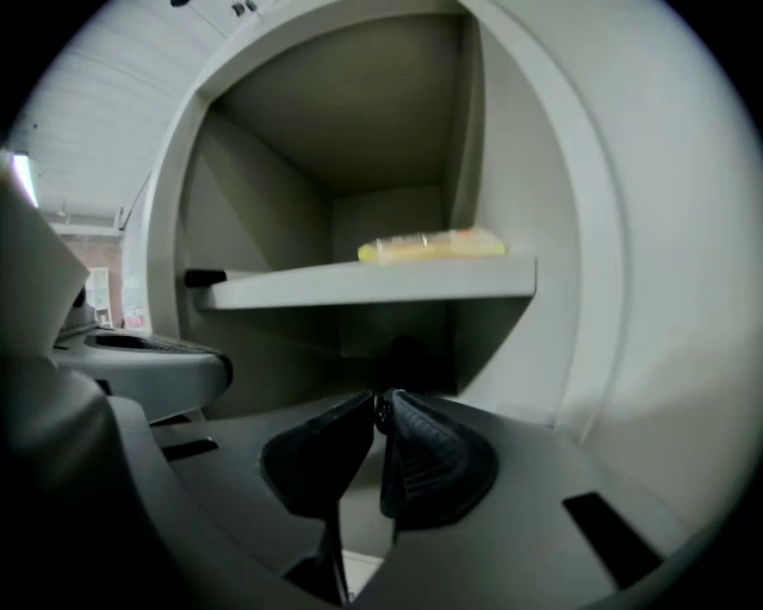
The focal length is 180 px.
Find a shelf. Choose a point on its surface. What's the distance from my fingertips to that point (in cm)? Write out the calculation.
Where the fingertips would meet: at (371, 387), depth ≈ 10.7 cm
Shelf: at (371, 285), depth ≈ 9.9 cm
Ahead = object depth − fingertip depth = 9.9 − 10.7 = -0.8 cm
Right of the fingertips ≈ 0.0 cm
Down from the fingertips ≈ -6.3 cm
Total distance = √(ahead² + right² + down²) = √((-0.8)² + 0.0² + (-6.3)²) = 6.4 cm
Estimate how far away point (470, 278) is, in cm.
8.8
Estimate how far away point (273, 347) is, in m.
0.244
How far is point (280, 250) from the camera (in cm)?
27.8
